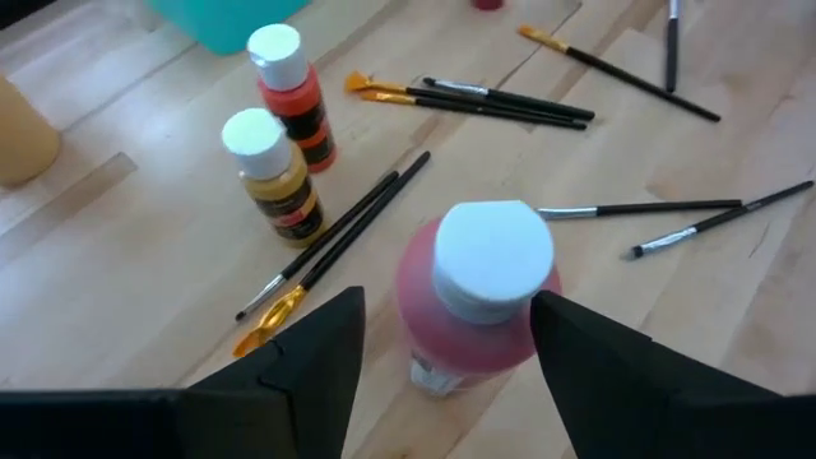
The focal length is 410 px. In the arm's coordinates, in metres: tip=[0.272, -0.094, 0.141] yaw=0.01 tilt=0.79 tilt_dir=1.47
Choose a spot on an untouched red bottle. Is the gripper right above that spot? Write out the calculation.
Untouched red bottle: pixel (469, 305)
Going straight down, the gripper lands at: (449, 305)
Offset right in the picture ≈ 0.004 m
Offset up in the picture ≈ -0.001 m
Picture right, in the arm's axes = (cos(yaw), sin(yaw)) = (cos(0.01), sin(0.01)) = (1.000, 0.010)
Picture up, in the arm's axes = (-sin(yaw), cos(yaw)) = (-0.010, 1.000)
Move = offset right × picture right + offset up × picture up = 0.004 × (1.000, 0.010) + (-0.001) × (-0.010, 1.000) = (0.004, -0.001) m
New position = tip + move = (0.272, -0.094) + (0.004, -0.001) = (0.276, -0.095) m
Length of the move = √(0.004² + (-0.001)²) = 0.004 m
Lined up (within 0.02 m)? 0.004 < 0.02, so yes
